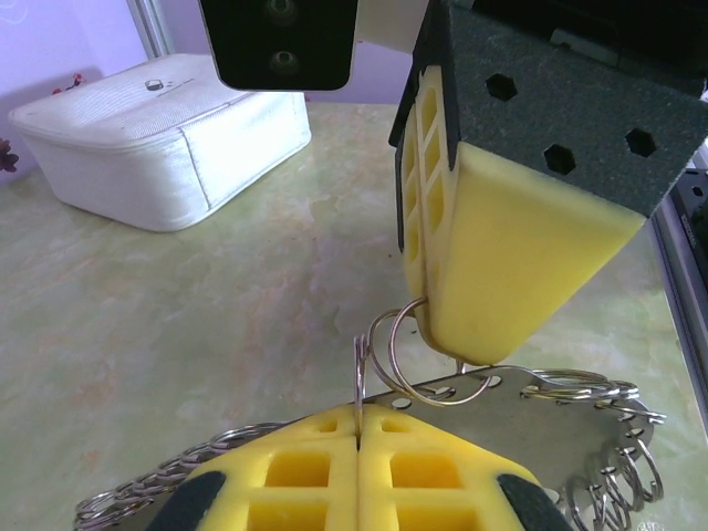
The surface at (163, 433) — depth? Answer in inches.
9.8 in
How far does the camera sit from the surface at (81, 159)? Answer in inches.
15.5 in
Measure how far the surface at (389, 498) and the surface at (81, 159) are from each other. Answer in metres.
0.439 m
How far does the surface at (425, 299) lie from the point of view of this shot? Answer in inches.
3.7 in
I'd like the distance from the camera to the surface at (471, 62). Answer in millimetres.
81 mm
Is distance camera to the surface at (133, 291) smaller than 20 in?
Yes
